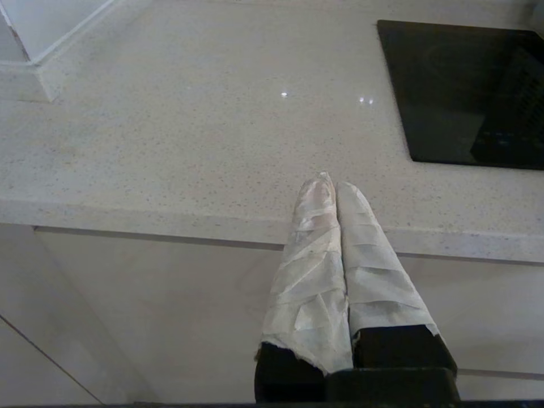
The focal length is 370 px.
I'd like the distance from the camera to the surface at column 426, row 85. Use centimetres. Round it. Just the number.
54
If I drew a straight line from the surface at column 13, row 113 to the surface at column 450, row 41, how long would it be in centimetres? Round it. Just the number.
70
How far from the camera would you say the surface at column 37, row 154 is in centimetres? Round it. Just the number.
45
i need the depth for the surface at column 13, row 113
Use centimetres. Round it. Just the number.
51
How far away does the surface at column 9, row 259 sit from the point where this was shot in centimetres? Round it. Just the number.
50
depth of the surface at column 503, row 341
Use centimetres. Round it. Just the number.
51
